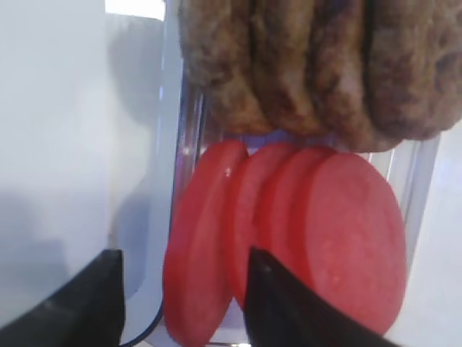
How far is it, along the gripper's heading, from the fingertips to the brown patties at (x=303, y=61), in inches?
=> 1.6 in
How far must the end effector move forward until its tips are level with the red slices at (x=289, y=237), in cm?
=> 3.7 cm
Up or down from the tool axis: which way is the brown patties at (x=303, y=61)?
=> up
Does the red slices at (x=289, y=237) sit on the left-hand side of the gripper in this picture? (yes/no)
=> no
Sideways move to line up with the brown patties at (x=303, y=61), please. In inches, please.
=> right 1.5 in
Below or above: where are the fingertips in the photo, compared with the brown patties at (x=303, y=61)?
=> below
